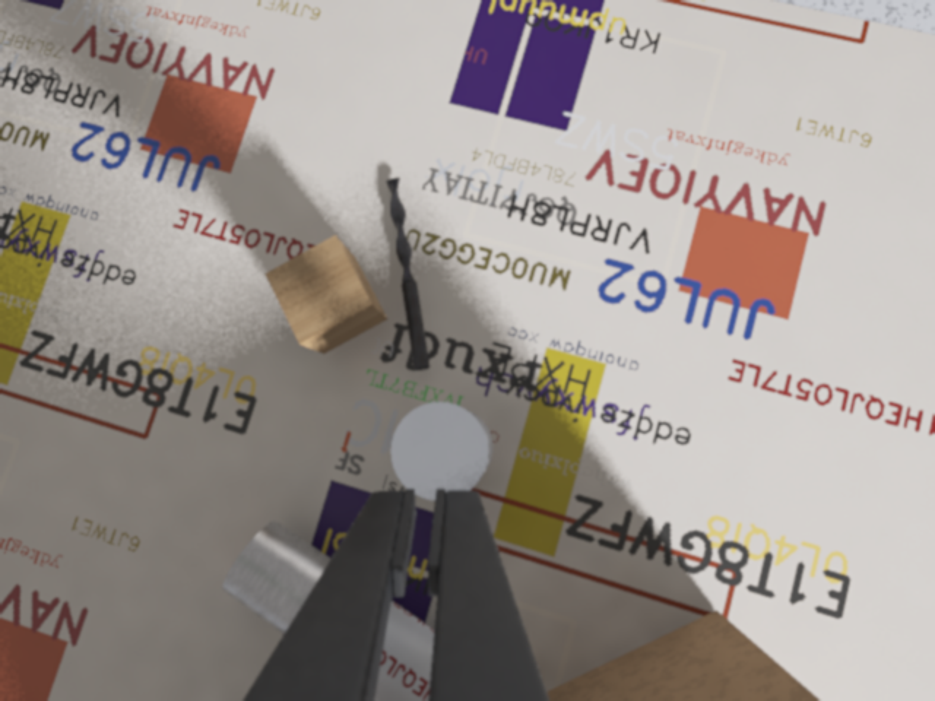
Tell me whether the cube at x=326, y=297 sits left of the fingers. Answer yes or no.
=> yes
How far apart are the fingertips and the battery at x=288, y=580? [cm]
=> 5.3 cm
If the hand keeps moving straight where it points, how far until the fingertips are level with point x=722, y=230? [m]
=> 0.072 m
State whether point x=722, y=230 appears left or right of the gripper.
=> right
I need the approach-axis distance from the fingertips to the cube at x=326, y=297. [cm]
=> 4.8 cm
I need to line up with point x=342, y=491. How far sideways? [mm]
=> 27 mm left
